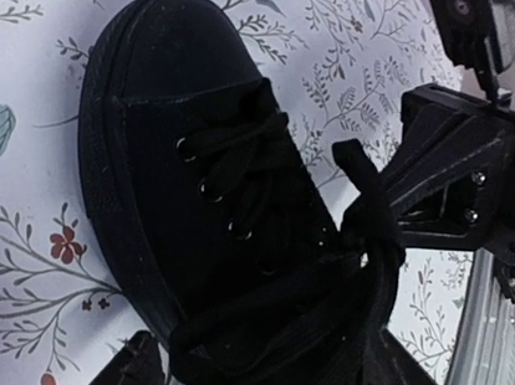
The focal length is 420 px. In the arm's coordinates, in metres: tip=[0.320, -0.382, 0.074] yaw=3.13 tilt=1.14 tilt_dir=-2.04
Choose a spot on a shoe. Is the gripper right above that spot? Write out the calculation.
Shoe: pixel (266, 302)
Where the gripper would land: (177, 347)
Gap right in the image ≈ 0.022 m
Gap up in the image ≈ 0.016 m
Image right, in the arm's axes = (cos(yaw), sin(yaw)) = (cos(3.13), sin(3.13)) = (-1.000, 0.012)
Image up, in the arm's axes = (-sin(yaw), cos(yaw)) = (-0.012, -1.000)
Move = gap right * image right + gap up * image up = 0.022 * (-1.000, 0.012) + 0.016 * (-0.012, -1.000) = (-0.022, -0.016) m
Goal = tip + move = (0.320, -0.382) + (-0.022, -0.016) = (0.298, -0.398) m
Distance to move = sqrt((-0.022)^2 + (-0.016)^2) = 0.027 m
Lined up (within 0.02 m)? 0.027 >= 0.02, so no
